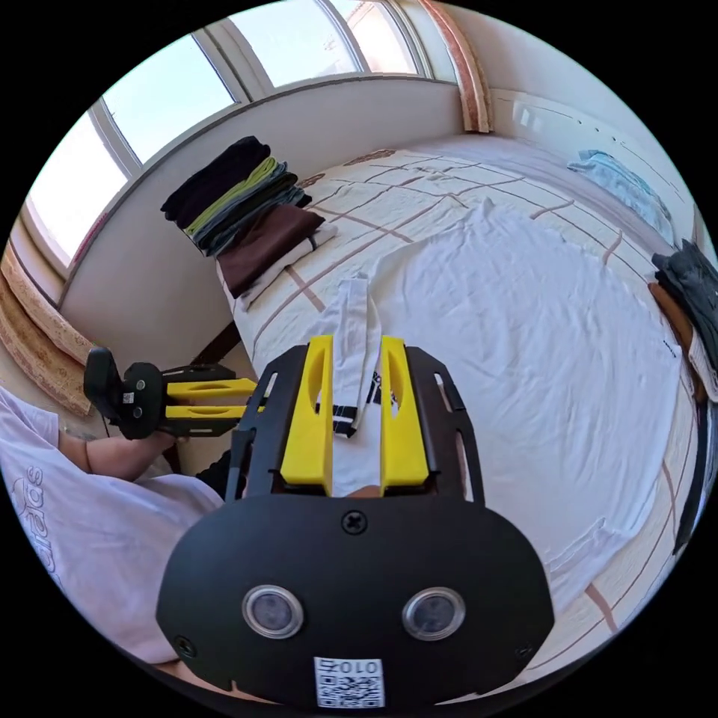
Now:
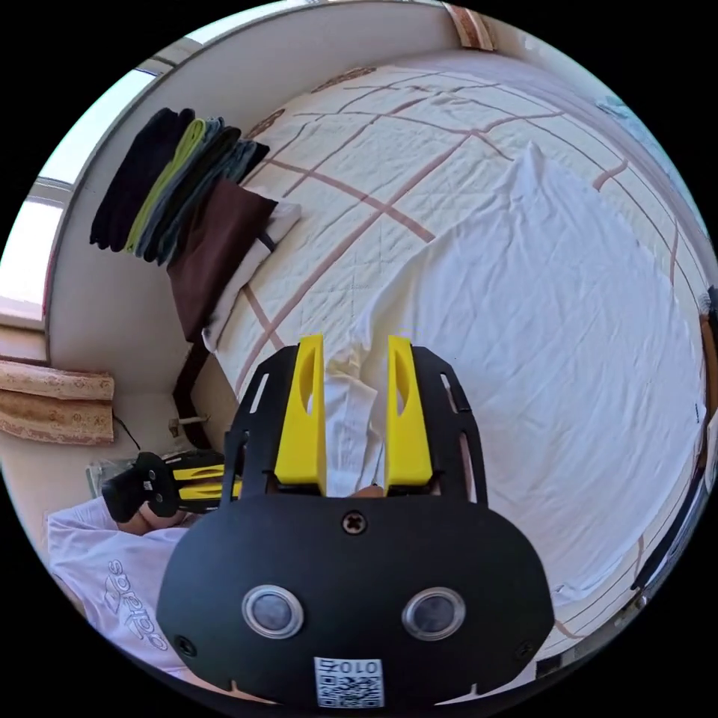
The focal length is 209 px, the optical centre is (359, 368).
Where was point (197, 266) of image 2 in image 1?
[253, 249]
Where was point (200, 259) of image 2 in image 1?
[257, 245]
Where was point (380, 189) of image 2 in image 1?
[388, 224]
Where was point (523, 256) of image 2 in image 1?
[470, 248]
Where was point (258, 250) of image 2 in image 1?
[305, 245]
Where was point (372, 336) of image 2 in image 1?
[378, 281]
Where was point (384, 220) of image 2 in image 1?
[389, 236]
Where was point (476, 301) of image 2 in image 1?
[441, 265]
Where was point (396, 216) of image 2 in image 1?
[396, 235]
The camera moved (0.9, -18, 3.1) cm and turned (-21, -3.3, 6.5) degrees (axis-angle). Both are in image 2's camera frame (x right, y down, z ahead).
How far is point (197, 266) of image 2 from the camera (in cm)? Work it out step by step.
Same point in image 1: (253, 249)
Lens distortion: too large to triangulate
Depth ≈ 23.2 cm
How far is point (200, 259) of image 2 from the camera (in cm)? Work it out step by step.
Same point in image 1: (257, 245)
Lens distortion: too large to triangulate
Depth ≈ 23.0 cm
